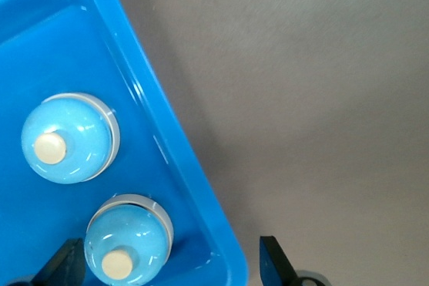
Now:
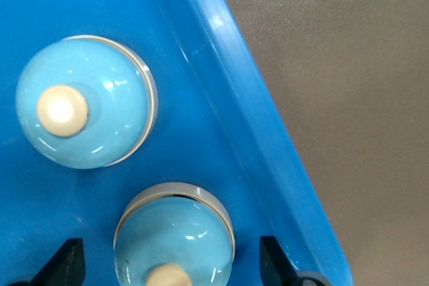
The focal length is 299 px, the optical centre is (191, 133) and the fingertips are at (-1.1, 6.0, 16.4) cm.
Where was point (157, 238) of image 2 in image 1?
[113, 232]
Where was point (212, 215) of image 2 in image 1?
[154, 218]
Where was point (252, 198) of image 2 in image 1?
[187, 207]
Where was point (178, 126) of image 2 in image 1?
[134, 153]
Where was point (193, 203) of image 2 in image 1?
[141, 209]
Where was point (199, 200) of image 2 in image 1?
[145, 208]
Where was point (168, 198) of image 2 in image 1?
[123, 205]
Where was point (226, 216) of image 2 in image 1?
[167, 219]
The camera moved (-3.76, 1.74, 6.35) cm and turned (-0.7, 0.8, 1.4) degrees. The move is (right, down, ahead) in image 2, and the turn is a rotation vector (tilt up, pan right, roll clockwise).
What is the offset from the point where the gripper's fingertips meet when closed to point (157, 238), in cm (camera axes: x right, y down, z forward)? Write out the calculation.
Match in image 1: (113, 232)
Lens distortion: small
Corrected for the turn = (113, 232) rotated by (0.7, -0.8, -1.4) degrees = (111, 230)
Disparity in x = 111 - 157 = -46 px
Pixels from centre = 111 - 191 = -80 px
Depth = (focal length · move right - pixels from centre · move ahead) / disparity = (299 · (-3.76) - (-80) · 6.35) / (-46) = (-1124.24 - (-508)) / (-46) = -616.24 / (-46) = 13.4 cm
Right of the camera = (x - centre x) · depth / focal length = (157 - 191) · 13.4 / 299 = -1.5 cm
Down from the camera = (y - centre y) · depth / focal length = (238 - 133) · 13.4 / 299 = 4.7 cm
Offset = (right, down, depth) - fingertips = (-1.5, 4.7, 13.4) - (-1.1, 6.0, 16.4) = (-0.4, -1.3, -3.0) cm
Between the fingers? maybe
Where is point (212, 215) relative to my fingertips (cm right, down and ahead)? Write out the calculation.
Match in image 1: (154, 218)
Lens distortion: small
Corrected for the turn = (154, 218) rotated by (0.7, -0.8, -1.4) degrees = (152, 215)
Disparity in x = 152 - 212 = -60 px
Pixels from centre = 152 - 191 = -39 px
Depth = (focal length · move right - pixels from centre · move ahead) / disparity = (299 · (-3.76) - (-39) · 6.35) / (-60) = (-1124.24 - (-247.65)) / (-60) = -876.59 / (-60) = 14.6 cm
Right of the camera = (x - centre x) · depth / focal length = (212 - 191) · 14.6 / 299 = 1.0 cm
Down from the camera = (y - centre y) · depth / focal length = (215 - 133) · 14.6 / 299 = 4.0 cm
Offset = (right, down, depth) - fingertips = (1.0, 4.0, 14.6) - (-1.1, 6.0, 16.4) = (2.1, -2.0, -1.8) cm
Between the fingers? no
